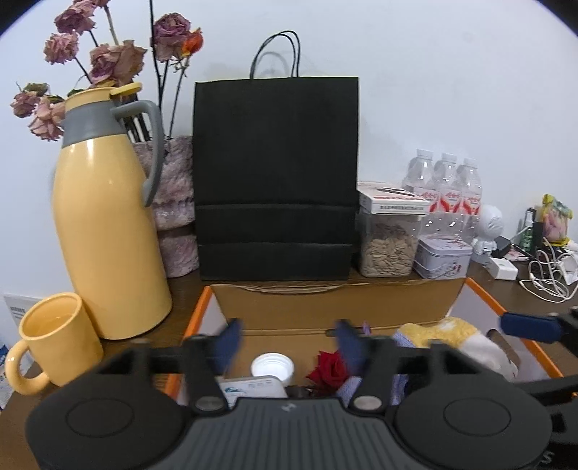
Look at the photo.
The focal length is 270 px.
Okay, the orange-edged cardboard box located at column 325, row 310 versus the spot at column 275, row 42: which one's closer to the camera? The orange-edged cardboard box located at column 325, row 310.
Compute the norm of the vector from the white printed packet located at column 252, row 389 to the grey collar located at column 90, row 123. 12.6 inches.
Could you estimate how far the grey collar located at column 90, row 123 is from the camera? 8.2 inches.
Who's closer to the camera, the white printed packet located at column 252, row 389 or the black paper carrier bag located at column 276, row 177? The white printed packet.
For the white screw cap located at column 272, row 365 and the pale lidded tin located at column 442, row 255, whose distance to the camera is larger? The pale lidded tin.
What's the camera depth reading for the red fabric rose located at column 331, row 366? 9.2 inches.
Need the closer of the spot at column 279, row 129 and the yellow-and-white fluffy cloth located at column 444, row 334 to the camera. The yellow-and-white fluffy cloth located at column 444, row 334.
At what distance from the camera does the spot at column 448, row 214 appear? 18.5 inches.
